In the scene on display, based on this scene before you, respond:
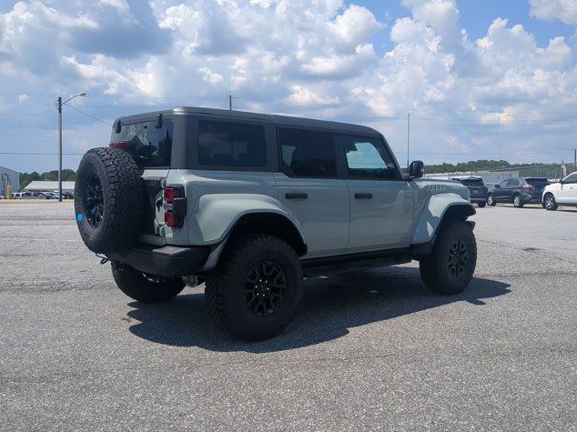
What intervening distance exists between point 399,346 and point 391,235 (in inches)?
70.1

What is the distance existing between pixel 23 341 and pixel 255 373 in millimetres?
2255

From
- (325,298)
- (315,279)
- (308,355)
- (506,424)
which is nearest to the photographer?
(506,424)

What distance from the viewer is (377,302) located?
636 centimetres

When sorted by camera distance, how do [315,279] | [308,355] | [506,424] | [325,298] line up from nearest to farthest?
1. [506,424]
2. [308,355]
3. [325,298]
4. [315,279]

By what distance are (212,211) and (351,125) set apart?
2.41m

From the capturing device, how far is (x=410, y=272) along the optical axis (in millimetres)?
8440

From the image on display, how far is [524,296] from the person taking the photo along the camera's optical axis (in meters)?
6.69

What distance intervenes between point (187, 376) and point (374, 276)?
15.0 ft

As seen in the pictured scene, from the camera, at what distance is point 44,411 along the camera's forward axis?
334cm

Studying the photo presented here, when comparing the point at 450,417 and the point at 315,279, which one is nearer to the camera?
the point at 450,417

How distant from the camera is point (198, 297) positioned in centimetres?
659

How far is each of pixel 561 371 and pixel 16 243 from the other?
1051cm

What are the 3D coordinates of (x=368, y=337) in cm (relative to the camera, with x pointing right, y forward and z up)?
(74, 490, -114)

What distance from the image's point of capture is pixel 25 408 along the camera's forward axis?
337 centimetres

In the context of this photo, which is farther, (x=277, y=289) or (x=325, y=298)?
(x=325, y=298)

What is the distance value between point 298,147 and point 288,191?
584mm

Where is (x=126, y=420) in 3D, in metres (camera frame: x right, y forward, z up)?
(-0.99, 3.23, -1.26)

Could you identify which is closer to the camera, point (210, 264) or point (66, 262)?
point (210, 264)

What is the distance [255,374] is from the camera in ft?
13.1

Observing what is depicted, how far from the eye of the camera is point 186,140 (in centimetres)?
454

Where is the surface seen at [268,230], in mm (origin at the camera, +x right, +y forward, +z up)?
(-195, 5019, -139)

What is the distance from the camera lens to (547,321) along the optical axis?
5.50 metres
